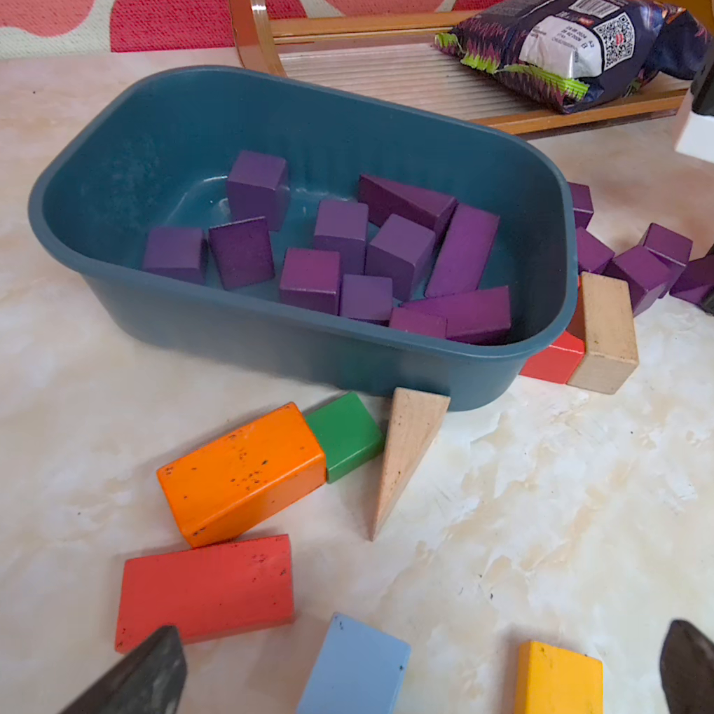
**Question:** From the viewpoint of someone looking back toward the camera, is the yellow block seen at (558, 691) right of the light-blue block seen at (348, 703)?
**Answer:** no

**Question:** Suppose the right side of the image were blacked out. Would the red block seen at (217, 589) be hidden?
**Answer:** no

**Question:** Which way should the gripper move sideways to back away from the orange block seen at (245, 476), right or left, from the camera's view?
**Answer:** right

**Question:** To slide the light-blue block seen at (348, 703) toward the red block seen at (217, 589), which way do I push it, right or left, from the camera's view?
**Answer:** left

**Question:** Was the camera aimed too far left to have the orange block seen at (245, 476) centred?
**Answer:** no

**Question:** To protect a centred gripper from the yellow block seen at (558, 691), on which side should a bumper pad go, right or left?
**Answer:** right

